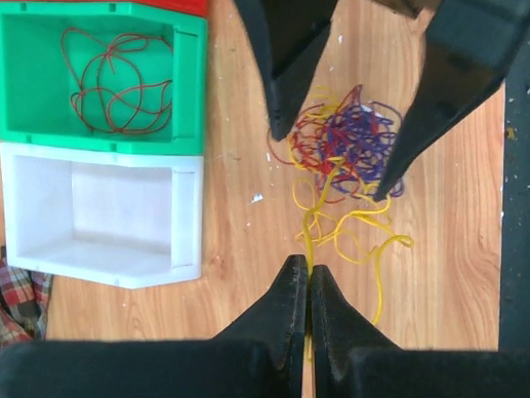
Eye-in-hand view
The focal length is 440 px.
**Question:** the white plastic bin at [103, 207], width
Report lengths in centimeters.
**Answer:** About 11.9 cm, judging by the image.

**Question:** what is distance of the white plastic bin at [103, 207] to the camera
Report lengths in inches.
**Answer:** Looks like 18.9 in.

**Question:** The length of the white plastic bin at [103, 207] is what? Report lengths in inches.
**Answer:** I'd say 7.4 in.

